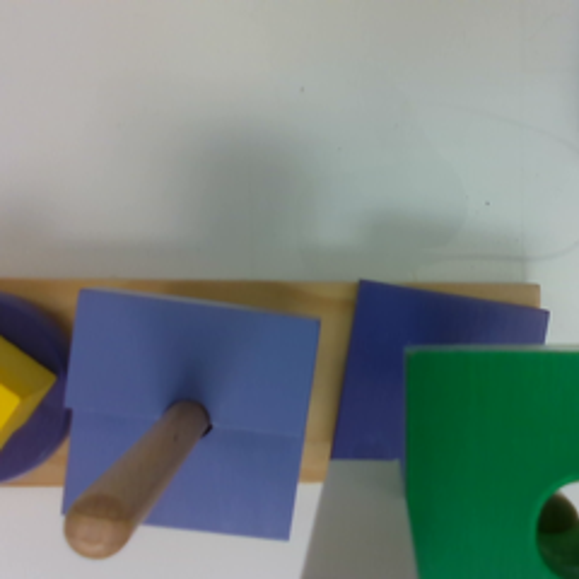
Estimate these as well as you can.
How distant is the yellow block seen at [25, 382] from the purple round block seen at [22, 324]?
around 0.029 m
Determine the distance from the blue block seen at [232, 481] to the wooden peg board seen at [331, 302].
around 0.092 m
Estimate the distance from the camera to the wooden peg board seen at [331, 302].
around 0.315 m
